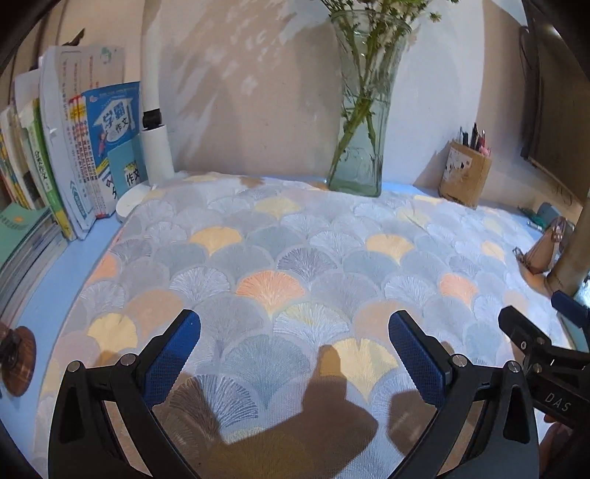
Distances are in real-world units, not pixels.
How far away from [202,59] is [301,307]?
389 millimetres

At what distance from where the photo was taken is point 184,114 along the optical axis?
312 mm

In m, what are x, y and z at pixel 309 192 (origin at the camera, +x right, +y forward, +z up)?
(0.025, 0.313, 0.074)

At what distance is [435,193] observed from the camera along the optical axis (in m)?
0.378

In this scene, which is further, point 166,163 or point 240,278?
point 166,163

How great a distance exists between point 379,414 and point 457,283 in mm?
159

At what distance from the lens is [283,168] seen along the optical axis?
1.256ft

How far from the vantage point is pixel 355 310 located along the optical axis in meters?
0.166

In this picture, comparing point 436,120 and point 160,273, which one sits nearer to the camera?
point 160,273

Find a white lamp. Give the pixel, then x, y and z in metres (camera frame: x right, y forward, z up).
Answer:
(155, 125), at (-0.208, 0.264, 0.183)

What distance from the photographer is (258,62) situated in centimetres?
26.7

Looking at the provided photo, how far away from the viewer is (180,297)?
0.165m

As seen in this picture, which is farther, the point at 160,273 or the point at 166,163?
the point at 166,163

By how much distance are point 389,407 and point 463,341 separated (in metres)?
0.090

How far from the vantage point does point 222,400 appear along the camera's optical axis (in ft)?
0.352

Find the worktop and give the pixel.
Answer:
(55, 290)

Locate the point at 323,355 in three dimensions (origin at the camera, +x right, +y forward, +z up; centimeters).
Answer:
(2.1, 13.7, -7.3)

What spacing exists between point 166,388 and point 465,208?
0.461 metres

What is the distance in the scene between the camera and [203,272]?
189 millimetres
